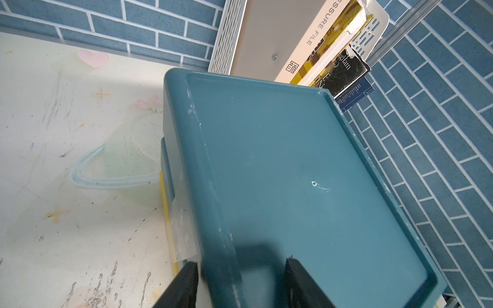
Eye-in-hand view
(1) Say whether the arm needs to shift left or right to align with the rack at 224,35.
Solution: left
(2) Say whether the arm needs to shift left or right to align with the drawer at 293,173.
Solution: right
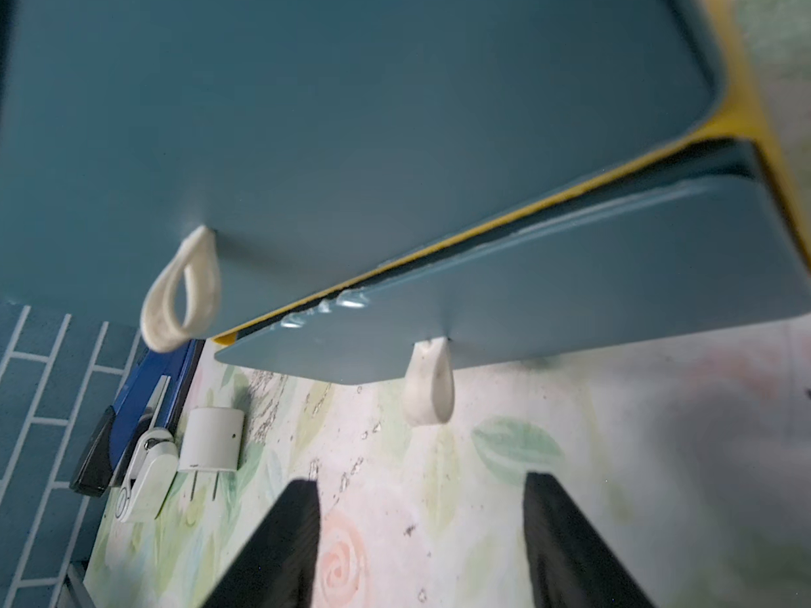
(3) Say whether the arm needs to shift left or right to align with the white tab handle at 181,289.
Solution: left
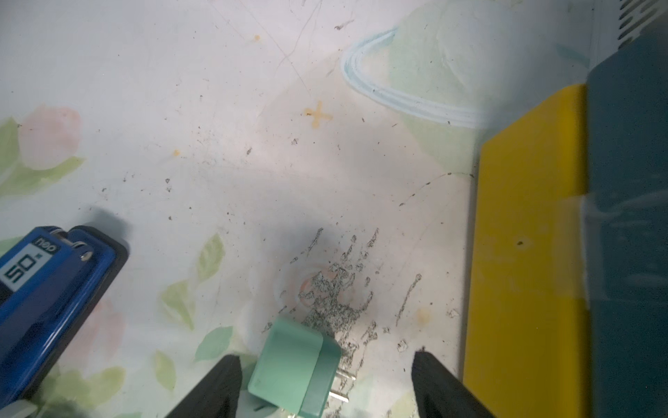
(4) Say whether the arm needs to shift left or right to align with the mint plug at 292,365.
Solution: left
